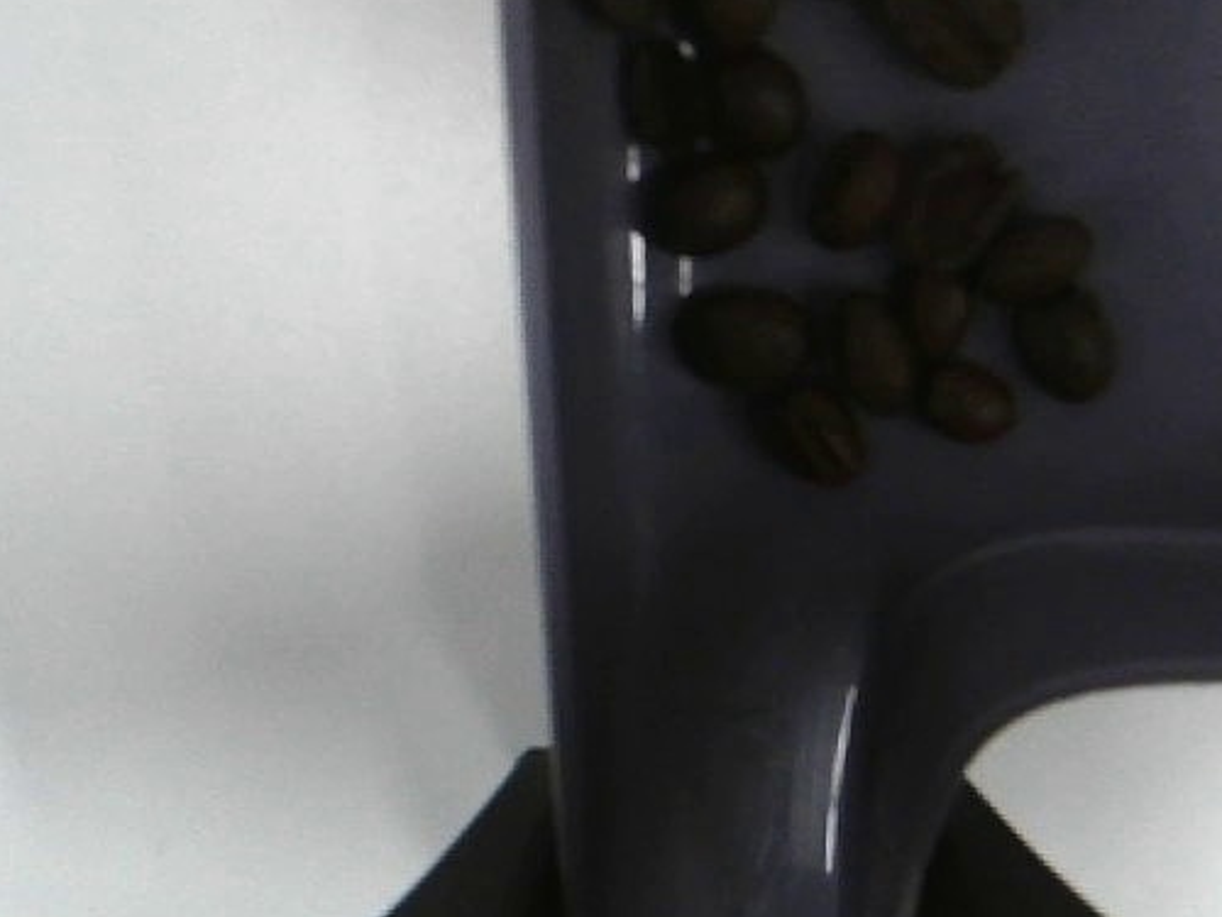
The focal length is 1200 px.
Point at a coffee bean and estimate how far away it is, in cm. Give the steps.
Position in the image: (964, 33)
Edges: (888, 36), (1022, 36)
Size in the image = 1022 - 888 = 134 px
Actual size ≈ 1.1 cm
Distance = focal length * actual size / size in the image = 1200 * 1.1 / 134 = 9.9 cm
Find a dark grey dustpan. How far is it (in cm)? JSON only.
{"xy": [790, 659], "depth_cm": 11.8}
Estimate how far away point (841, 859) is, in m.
0.126
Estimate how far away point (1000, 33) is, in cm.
10.0
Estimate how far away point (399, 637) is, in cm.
12.9
